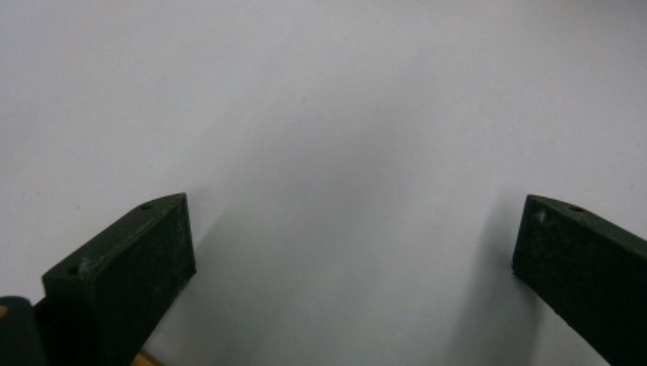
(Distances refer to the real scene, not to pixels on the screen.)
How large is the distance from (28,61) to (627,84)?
0.23 meters

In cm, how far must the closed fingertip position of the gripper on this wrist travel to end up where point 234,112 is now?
5.3

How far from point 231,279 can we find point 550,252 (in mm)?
82

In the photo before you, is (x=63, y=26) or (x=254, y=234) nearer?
(x=254, y=234)

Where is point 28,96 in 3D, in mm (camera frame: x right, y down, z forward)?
(-108, -32, 120)

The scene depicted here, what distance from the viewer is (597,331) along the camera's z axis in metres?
0.07

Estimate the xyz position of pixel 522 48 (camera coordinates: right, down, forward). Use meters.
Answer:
(0.078, -0.053, 0.129)

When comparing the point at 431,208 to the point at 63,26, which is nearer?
the point at 431,208

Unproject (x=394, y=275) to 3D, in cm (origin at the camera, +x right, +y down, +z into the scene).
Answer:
(2.1, 2.7, 9.6)

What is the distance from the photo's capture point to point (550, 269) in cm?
7.6

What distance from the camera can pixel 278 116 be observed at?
117 millimetres

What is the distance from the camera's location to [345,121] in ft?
0.38

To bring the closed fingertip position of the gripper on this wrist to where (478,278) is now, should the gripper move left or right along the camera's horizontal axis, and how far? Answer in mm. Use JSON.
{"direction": "right", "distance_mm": 35}

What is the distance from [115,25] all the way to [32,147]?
0.06m

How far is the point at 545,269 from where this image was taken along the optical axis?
0.08m

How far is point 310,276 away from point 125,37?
119 millimetres

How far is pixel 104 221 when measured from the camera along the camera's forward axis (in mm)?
102

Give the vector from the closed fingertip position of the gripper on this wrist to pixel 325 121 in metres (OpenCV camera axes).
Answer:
(-0.009, -0.029, 0.003)

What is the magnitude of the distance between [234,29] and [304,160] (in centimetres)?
6.5

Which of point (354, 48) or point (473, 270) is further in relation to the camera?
point (354, 48)

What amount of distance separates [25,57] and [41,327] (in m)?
0.13

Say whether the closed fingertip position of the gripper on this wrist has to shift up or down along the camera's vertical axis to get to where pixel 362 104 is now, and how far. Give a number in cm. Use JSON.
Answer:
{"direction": "up", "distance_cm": 3.6}

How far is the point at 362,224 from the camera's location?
0.10m

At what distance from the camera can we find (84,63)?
126 millimetres

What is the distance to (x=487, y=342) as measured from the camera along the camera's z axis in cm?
8.9
